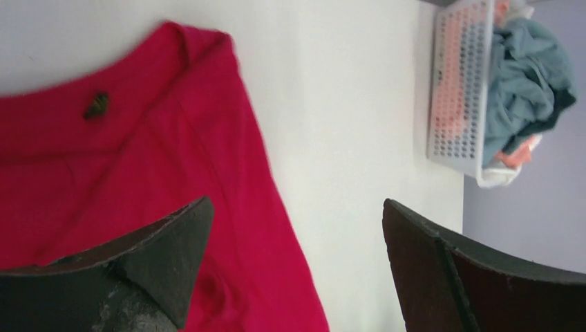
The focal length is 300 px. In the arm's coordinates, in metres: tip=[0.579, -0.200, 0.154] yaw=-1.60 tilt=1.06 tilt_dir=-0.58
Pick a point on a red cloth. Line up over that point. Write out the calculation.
Red cloth: pixel (98, 174)
Going straight down, the gripper lands at: (183, 181)
Offset right in the picture ≈ -0.060 m
Offset up in the picture ≈ 0.008 m
Picture right, in the arm's axes = (cos(yaw), sin(yaw)) = (cos(-1.60), sin(-1.60)) = (-0.029, -1.000)
Picture up, in the arm's axes = (-sin(yaw), cos(yaw)) = (1.000, -0.029)
Move = offset right * picture right + offset up * picture up = -0.060 * (-0.029, -1.000) + 0.008 * (1.000, -0.029) = (0.010, 0.060) m
Goal = tip + move = (0.579, -0.200) + (0.010, 0.060) = (0.589, -0.140) m
Distance to move = sqrt(0.010^2 + 0.060^2) = 0.061 m
Lined up to begin with (within 0.02 m)? 0.061 >= 0.02, so no
